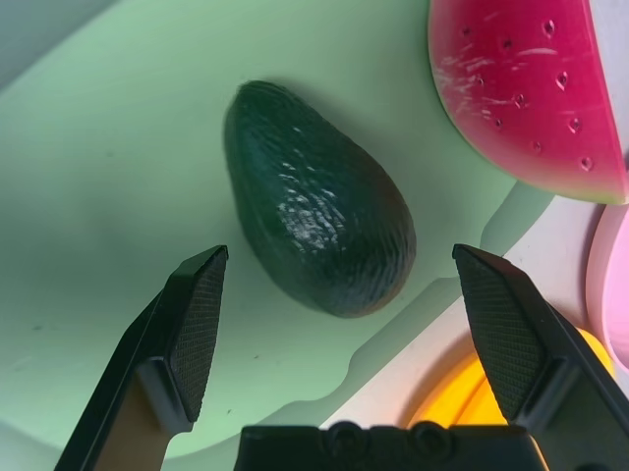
how far away is the surface at [197, 273] from the camera in this shot
Round it.
10 centimetres
Less than 5 centimetres from the camera: is that where the surface at [574, 345] is?
no
Figure out whether the surface at [391, 90] or the surface at [409, 292] is nearer the camera.
the surface at [391, 90]
How far does the yellow plate @ [462, 388] lie from the point of view of this shot? Round it.
22 centimetres
Does the surface at [360, 345] or the surface at [64, 219] sit farther from the camera?
the surface at [360, 345]
Give me the range from the camera to the surface at [214, 448]. Round it.
19 centimetres
